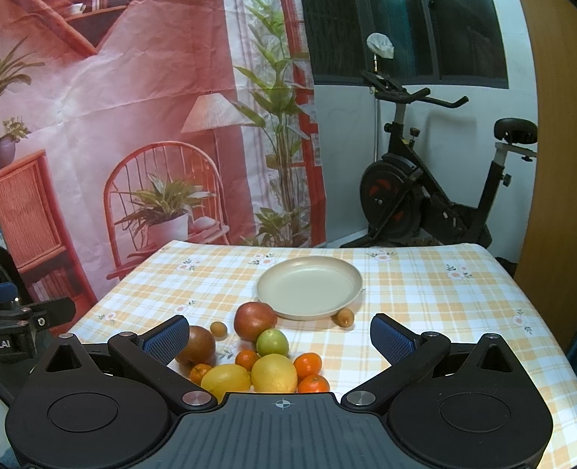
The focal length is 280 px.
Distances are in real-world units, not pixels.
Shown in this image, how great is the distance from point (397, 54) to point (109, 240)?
6.515 ft

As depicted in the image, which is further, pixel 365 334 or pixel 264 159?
pixel 264 159

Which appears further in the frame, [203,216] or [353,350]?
[203,216]

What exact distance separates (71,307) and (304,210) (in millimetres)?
1111

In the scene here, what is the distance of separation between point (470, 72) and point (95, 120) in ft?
5.77

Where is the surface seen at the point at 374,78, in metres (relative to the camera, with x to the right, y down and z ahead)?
(0.454, -0.818, 1.250)

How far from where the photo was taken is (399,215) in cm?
146.6

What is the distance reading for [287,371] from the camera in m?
0.29

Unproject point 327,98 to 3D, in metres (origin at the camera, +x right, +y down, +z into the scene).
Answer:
(0.235, -0.804, 1.505)

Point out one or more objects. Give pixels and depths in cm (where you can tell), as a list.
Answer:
- pink backdrop (143, 101): 68.8 cm
- cream plate (309, 287): 53.1 cm
- dark window (405, 34)
- exercise bike (423, 191): 134.0 cm
- checked tablecloth (423, 289): 48.1 cm
- brownish pear (197, 345): 35.1 cm

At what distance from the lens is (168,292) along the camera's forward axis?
565 millimetres

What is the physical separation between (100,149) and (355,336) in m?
0.80

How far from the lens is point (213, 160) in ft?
2.96

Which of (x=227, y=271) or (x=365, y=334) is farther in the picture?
(x=227, y=271)

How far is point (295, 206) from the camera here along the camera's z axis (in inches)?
46.87

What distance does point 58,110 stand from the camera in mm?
520

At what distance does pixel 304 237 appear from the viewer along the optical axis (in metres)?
1.27

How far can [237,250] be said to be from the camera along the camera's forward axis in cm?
72.8
